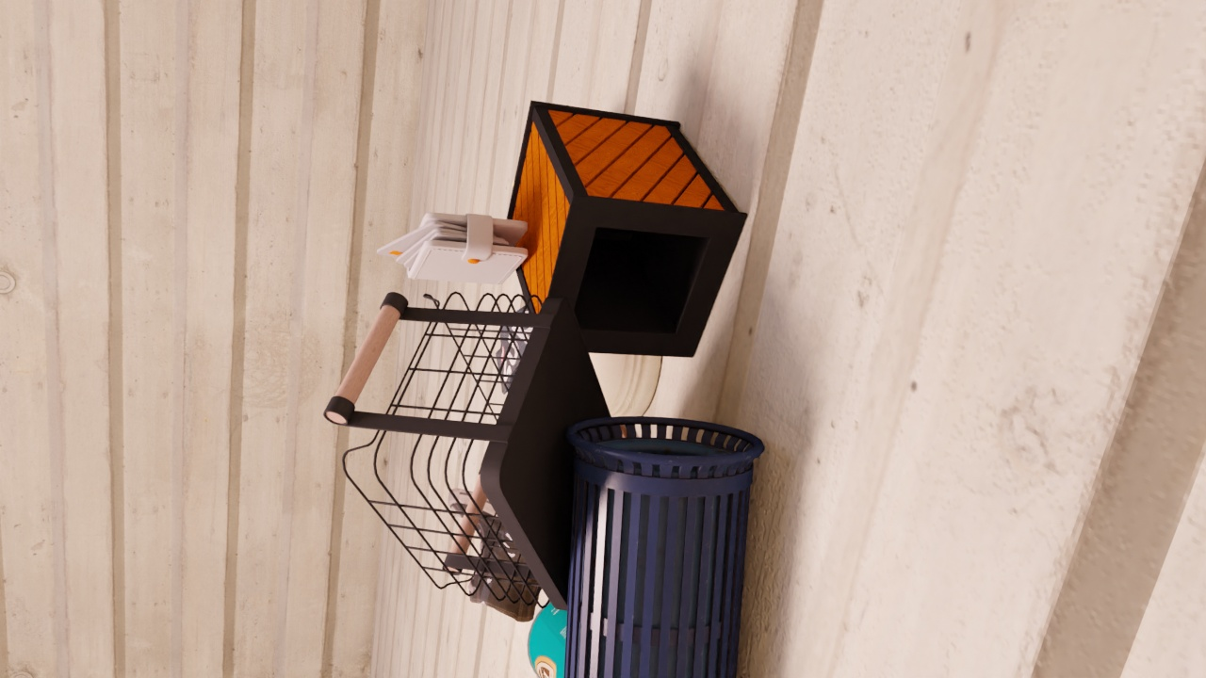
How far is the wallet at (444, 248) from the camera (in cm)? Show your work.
Edge pixels: (379, 249), (527, 257)
True span ≈ 12.8 cm
Apparent span = √((527 − 379)² + (257 − 249)²) = 148 px
Focal length ≈ 860 px
Depth = focal length × true span ÷ apparent span = 860 × 12.8 ÷ 148 = 74.4 cm
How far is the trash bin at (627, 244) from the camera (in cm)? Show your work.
Edge pixels: (627, 113), (627, 355)
True span ≈ 20.7 cm
Apparent span = 355 − 113 = 242 px
Depth = focal length × true span ÷ apparent span = 860 × 20.7 ÷ 242 = 73.6 cm
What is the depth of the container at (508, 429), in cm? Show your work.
Edge pixels: (496, 296), (496, 601)
True span ≈ 23.5 cm
Apparent span = 601 − 296 = 305 px
Depth = focal length × true span ÷ apparent span = 860 × 23.5 ÷ 305 = 66.3 cm
